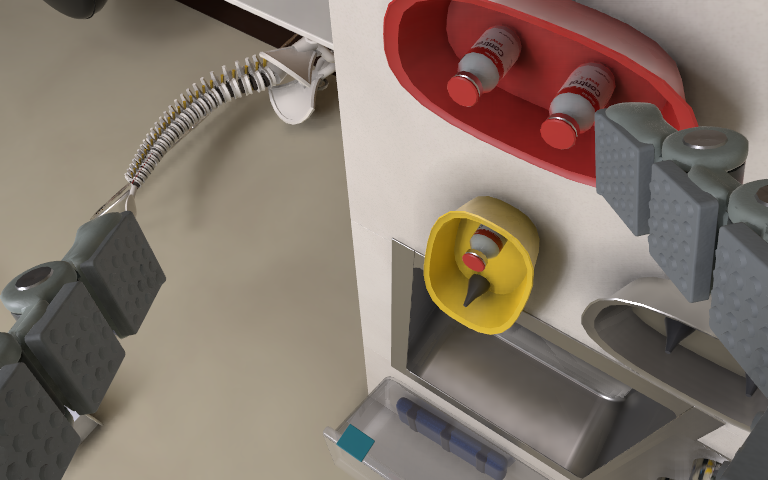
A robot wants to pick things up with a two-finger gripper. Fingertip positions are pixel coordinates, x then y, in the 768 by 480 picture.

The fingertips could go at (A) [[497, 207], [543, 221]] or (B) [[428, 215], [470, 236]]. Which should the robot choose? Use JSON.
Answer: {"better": "B", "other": "finger_hits_object"}

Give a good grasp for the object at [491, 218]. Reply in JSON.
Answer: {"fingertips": [[423, 228], [469, 252]]}

